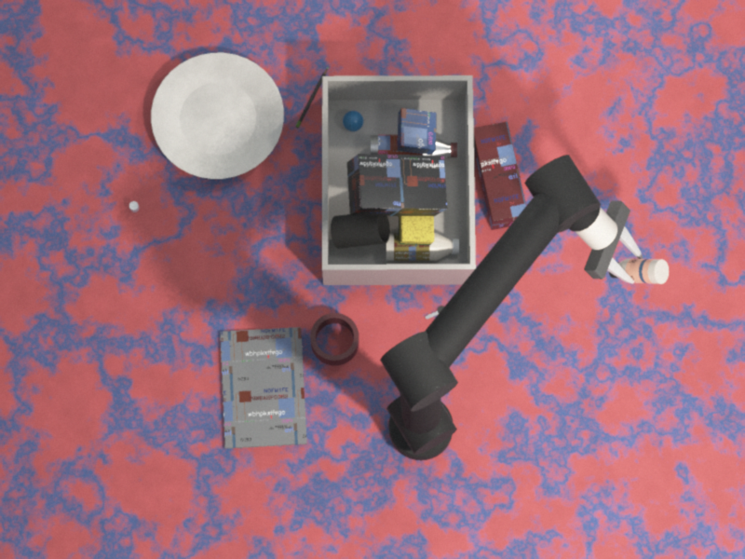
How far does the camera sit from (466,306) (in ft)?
13.87

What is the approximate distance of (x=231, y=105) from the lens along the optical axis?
4.93 metres

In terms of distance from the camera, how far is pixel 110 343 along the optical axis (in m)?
4.81

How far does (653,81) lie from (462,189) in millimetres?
457

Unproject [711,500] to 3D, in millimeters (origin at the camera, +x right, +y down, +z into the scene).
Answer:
(663, 433, 4733)

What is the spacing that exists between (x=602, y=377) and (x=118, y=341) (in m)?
0.97

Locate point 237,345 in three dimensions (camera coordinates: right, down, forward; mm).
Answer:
(-269, 130, 4803)

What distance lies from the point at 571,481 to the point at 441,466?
25.5 centimetres

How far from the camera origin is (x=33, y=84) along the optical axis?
495.1cm

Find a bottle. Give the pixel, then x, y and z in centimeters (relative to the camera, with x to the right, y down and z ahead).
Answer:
(420, 251), at (9.5, -5.6, 480.7)

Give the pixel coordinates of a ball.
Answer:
(353,121)

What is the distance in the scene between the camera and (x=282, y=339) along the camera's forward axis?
4.81m

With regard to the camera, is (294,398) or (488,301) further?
(294,398)

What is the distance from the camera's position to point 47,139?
492.1 centimetres

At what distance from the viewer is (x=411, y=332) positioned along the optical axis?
15.811ft

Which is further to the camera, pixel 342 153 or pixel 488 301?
pixel 342 153

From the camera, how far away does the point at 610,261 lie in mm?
4432

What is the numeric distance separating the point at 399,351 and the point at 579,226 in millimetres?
431
